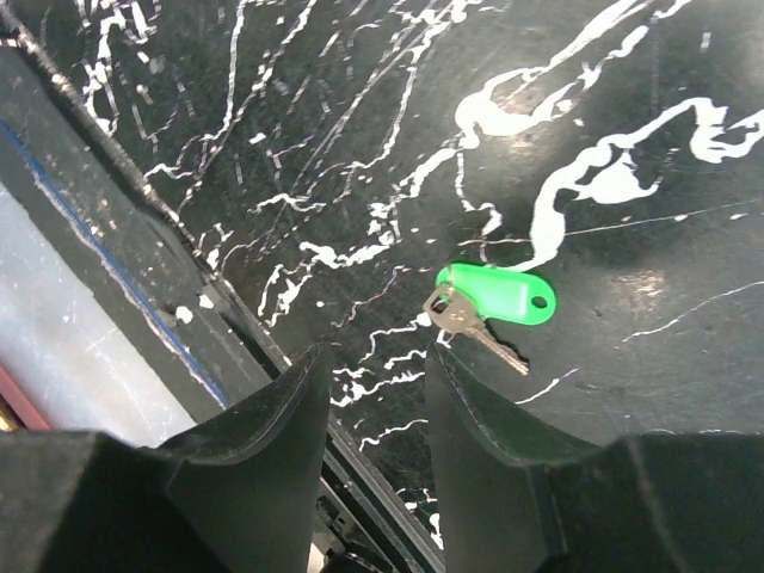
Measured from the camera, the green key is 188 millimetres away.
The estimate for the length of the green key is 49 millimetres.
